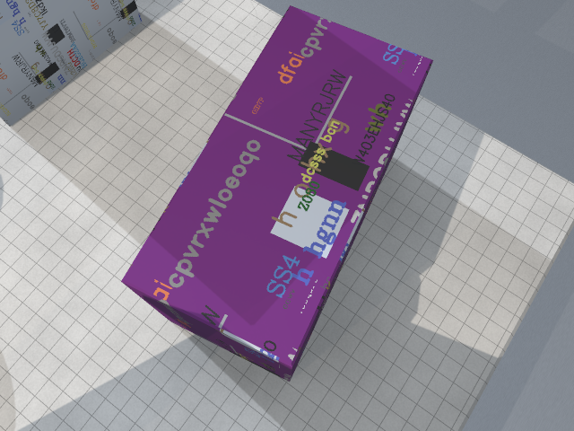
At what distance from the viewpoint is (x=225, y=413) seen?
0.714ft

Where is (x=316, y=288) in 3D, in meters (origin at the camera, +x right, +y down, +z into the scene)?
(0.009, 0.023, 0.159)

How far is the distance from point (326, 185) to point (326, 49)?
0.06 metres

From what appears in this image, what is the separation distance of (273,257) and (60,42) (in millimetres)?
176

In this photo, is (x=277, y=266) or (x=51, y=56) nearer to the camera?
(x=277, y=266)

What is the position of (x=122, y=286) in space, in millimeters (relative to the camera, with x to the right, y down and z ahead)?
(-76, 33, 237)

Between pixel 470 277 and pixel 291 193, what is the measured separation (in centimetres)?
11.5

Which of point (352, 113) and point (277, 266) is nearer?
point (277, 266)

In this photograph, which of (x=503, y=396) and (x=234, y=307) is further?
(x=503, y=396)

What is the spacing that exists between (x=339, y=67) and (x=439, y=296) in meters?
0.12

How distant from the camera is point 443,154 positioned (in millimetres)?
263

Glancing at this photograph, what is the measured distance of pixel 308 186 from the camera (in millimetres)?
171

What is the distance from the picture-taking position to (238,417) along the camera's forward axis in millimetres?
217

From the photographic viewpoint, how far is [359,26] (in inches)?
56.52

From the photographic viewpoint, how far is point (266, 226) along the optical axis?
166 mm

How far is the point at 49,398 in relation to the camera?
0.22 metres

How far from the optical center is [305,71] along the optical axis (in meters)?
0.19
